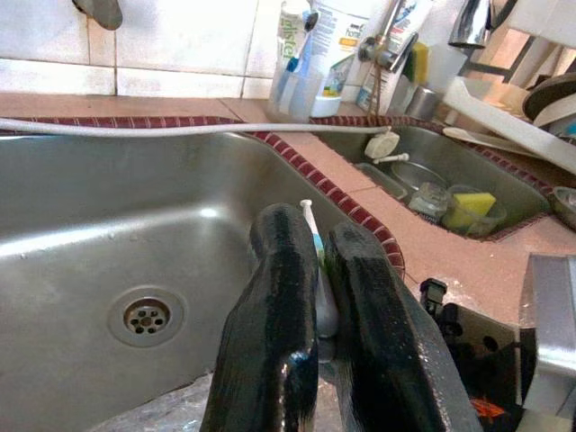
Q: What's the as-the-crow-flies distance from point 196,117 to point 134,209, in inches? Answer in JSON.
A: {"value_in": 6}
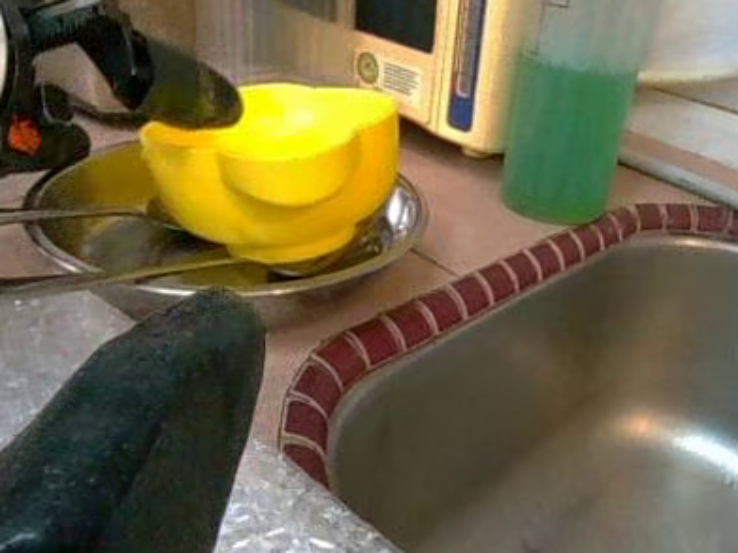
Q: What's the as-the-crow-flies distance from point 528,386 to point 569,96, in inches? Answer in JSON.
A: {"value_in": 6}
